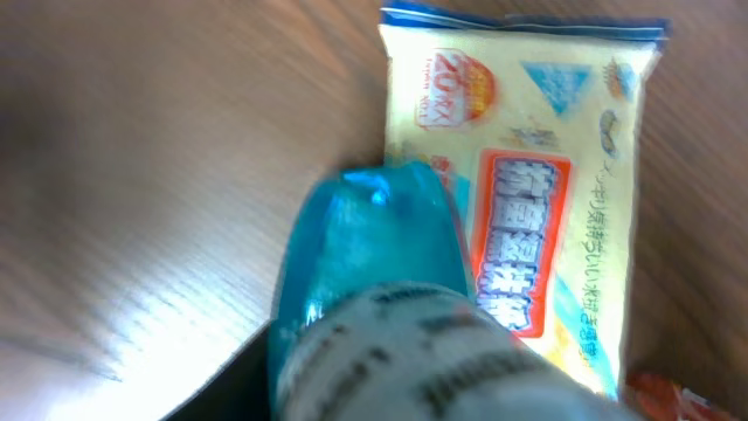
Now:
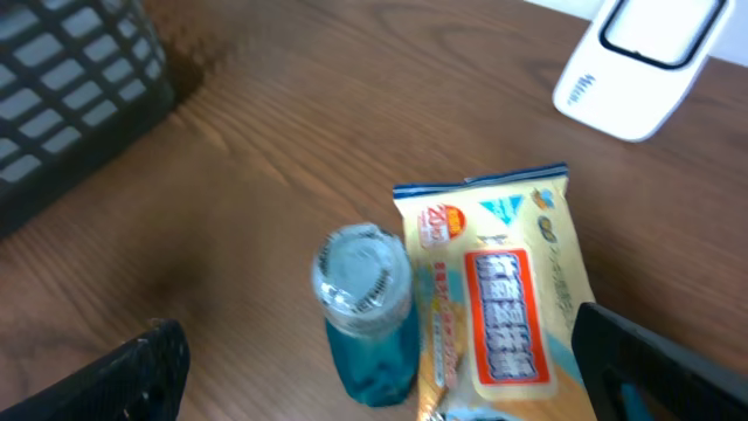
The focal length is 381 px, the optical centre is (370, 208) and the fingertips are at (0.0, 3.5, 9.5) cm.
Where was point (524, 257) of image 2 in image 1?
[565, 172]
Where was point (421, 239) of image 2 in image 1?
[418, 110]
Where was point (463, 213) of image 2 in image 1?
[494, 80]
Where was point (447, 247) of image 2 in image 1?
[458, 134]
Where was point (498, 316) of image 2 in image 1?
[505, 250]
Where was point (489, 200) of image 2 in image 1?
[540, 66]
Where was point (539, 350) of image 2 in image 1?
[542, 298]
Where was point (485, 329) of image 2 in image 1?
[483, 265]
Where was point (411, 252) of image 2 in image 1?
[399, 128]
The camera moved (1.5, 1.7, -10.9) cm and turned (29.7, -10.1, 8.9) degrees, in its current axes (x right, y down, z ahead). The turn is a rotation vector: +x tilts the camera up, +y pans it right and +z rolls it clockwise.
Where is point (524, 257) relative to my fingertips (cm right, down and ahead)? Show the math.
In image 1: (565, 172)
Lens distortion: small
Corrected for the turn = (565, 172) rotated by (-29.7, 10.1, -8.9) degrees = (686, 344)
Parallax in x = 686 − 524 = 162 px
Pixels from centre = 686 − 370 = 316 px
Depth = (focal length × move right − pixels from centre × move ahead) ÷ parallax = (381 × 1.5 − 316 × (-10.9)) ÷ 162 = (571.5 − (-3444.4)) ÷ 162 = 4015.9 ÷ 162 = 24.8 cm
Right of the camera = (x − centre x) × depth ÷ focal length = (524 − 370) × 24.8 ÷ 381 = 10.0 cm
Down from the camera = (y − centre y) × depth ÷ focal length = (257 − 208) × 24.8 ÷ 381 = 3.2 cm
Offset = (right, down, depth) − fingertips = (10.0, 3.2, 24.8) − (0.0, 3.5, 9.5) = (10.0, -0.3, 15.3) cm
Between the fingers? no
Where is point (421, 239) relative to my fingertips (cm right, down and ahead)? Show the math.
In image 1: (418, 110)
Lens distortion: small
Corrected for the turn = (418, 110) rotated by (-29.7, 10.1, -8.9) degrees = (489, 300)
Parallax in x = 489 − 421 = 68 px
Pixels from centre = 489 − 370 = 119 px
Depth = (focal length × move right − pixels from centre × move ahead) ÷ parallax = (381 × 1.5 − 119 × (-10.9)) ÷ 68 = (571.5 − (-1297.1)) ÷ 68 = 1868.6 ÷ 68 = 27.5 cm
Right of the camera = (x − centre x) × depth ÷ focal length = (421 − 370) × 27.5 ÷ 381 = 3.7 cm
Down from the camera = (y − centre y) × depth ÷ focal length = (239 − 208) × 27.5 ÷ 381 = 2.2 cm
Offset = (right, down, depth) − fingertips = (3.7, 2.2, 27.5) − (0.0, 3.5, 9.5) = (3.7, -1.3, 18.0) cm
Between the fingers? no
